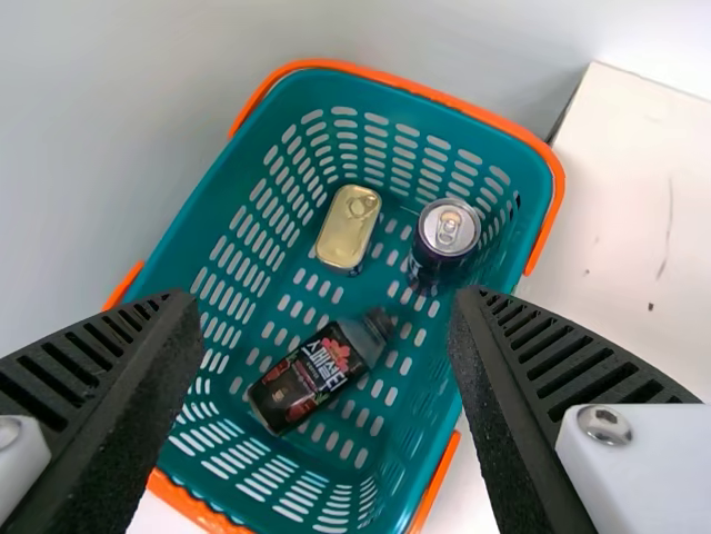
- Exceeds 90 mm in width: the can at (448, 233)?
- no
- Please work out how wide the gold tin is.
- I'd say 55 mm.
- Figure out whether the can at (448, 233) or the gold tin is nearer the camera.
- The can, I think.
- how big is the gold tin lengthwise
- I'd say 104 mm.
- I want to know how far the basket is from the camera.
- Estimated at 459 mm.
